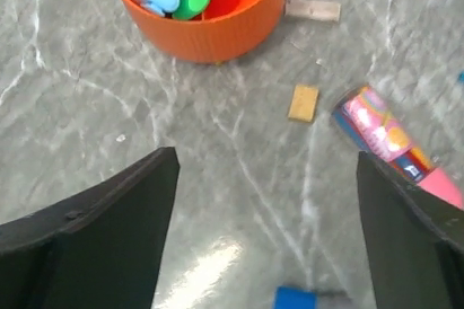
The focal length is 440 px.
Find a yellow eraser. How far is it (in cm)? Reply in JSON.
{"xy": [304, 99], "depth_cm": 40.4}
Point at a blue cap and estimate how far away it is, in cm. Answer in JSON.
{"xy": [294, 307], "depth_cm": 33.0}
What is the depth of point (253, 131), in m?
0.405
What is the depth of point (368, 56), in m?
0.434
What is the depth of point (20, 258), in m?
0.063
